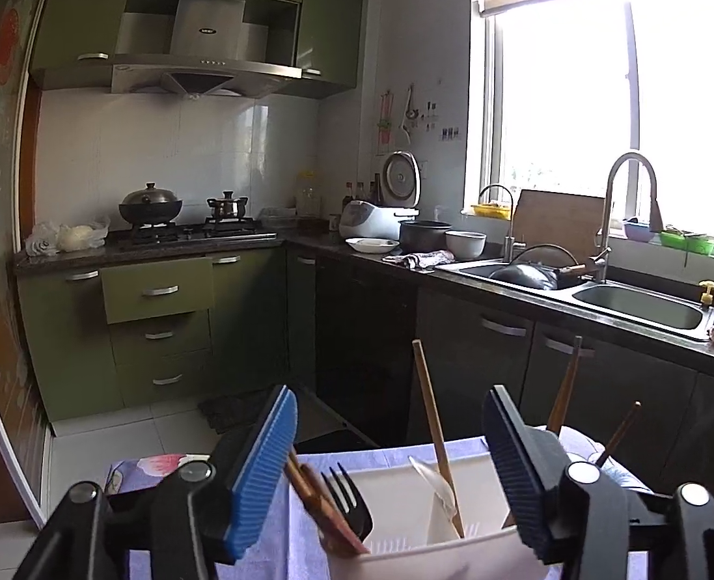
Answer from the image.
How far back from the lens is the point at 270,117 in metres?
2.22

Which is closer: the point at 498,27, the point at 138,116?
point at 498,27

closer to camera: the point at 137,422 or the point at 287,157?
point at 137,422

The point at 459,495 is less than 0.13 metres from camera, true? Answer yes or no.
no

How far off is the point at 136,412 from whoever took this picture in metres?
1.61

